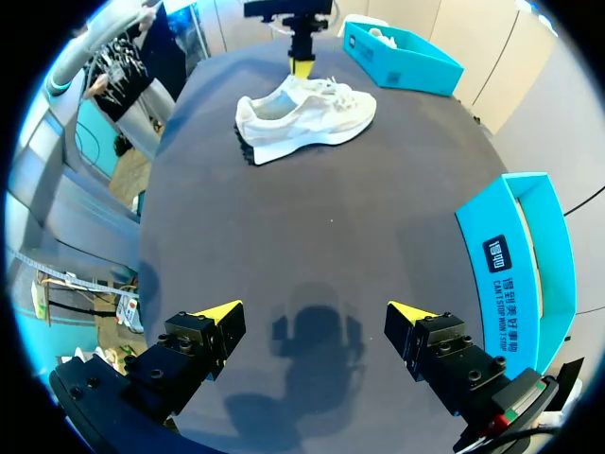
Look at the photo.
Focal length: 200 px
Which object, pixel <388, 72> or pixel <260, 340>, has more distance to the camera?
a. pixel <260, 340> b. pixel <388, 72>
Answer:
b
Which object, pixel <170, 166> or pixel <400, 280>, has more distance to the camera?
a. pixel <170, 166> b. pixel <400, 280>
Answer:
a
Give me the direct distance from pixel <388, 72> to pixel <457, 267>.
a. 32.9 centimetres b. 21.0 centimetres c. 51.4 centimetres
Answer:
c
